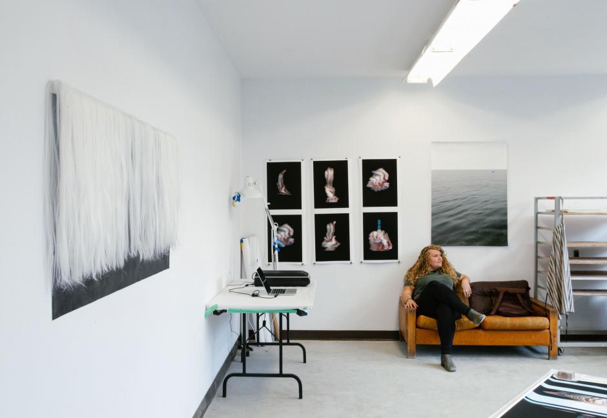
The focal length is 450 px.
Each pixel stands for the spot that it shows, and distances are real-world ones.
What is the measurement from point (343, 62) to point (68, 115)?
3225mm

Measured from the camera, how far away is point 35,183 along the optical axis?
1255 mm

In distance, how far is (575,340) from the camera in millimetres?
4684

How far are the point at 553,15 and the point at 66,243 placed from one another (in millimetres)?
3378

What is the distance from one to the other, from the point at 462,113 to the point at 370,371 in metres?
2.76

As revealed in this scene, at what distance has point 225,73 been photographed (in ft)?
13.0

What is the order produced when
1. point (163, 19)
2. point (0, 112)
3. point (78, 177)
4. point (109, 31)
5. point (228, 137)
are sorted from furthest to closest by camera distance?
point (228, 137) → point (163, 19) → point (109, 31) → point (78, 177) → point (0, 112)

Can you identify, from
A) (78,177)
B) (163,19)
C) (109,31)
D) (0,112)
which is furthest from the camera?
(163,19)

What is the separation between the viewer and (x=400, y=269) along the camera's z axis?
4.78 m

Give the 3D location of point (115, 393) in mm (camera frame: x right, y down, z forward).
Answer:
(-719, 705, 1734)

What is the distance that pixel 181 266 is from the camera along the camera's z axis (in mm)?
2660

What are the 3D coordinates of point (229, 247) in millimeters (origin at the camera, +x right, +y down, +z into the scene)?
(-668, 350, 4102)

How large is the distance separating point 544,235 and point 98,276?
4523 millimetres

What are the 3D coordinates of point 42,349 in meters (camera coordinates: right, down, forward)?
(-0.73, 0.40, 1.28)

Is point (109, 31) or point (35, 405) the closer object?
point (35, 405)

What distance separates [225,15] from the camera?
3170 millimetres

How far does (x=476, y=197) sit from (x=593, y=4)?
2.12m

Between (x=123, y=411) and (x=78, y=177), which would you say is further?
(x=123, y=411)

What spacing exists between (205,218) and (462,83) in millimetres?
3120

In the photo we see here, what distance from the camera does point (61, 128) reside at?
4.41 feet

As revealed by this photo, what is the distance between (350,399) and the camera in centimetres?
331

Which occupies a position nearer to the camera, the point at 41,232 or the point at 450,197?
the point at 41,232

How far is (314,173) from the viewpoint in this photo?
477 cm
